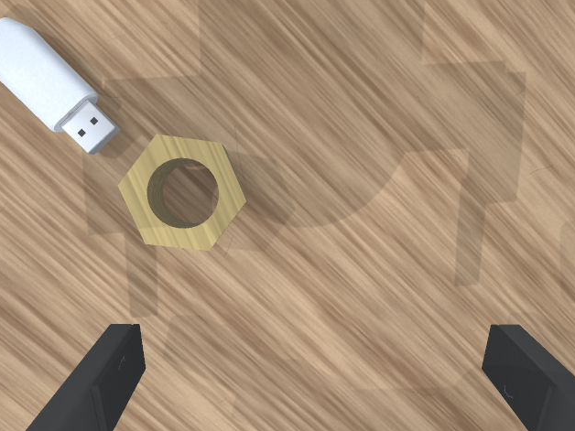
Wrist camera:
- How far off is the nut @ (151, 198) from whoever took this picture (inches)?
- I'd estimate 4.1 inches.
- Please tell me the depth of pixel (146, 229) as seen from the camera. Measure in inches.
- Depth: 3.9 inches.
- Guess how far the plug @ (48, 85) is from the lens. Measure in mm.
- 103 millimeters from the camera.
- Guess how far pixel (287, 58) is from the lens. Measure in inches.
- 4.6 inches or so.
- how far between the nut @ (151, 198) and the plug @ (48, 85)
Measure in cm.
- It's about 4.6 centimeters.
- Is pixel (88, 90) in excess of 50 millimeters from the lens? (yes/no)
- Yes.
